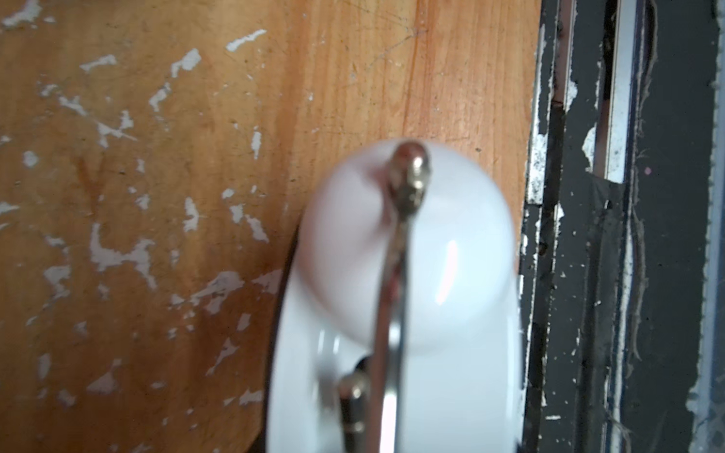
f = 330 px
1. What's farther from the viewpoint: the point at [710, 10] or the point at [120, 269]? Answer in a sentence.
Between the point at [710, 10] and the point at [120, 269], the one lying at greater depth is the point at [710, 10].
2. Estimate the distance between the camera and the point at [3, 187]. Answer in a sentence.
The estimated depth of the point at [3, 187] from the camera is 144 mm.
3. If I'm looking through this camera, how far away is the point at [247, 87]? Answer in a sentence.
The point at [247, 87] appears at a camera distance of 154 mm.
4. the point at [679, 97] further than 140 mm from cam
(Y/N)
Y
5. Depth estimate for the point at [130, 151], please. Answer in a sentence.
The estimated depth of the point at [130, 151] from the camera is 149 mm.
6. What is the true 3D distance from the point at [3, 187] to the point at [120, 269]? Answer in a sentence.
The real-world distance between the point at [3, 187] and the point at [120, 269] is approximately 54 mm.
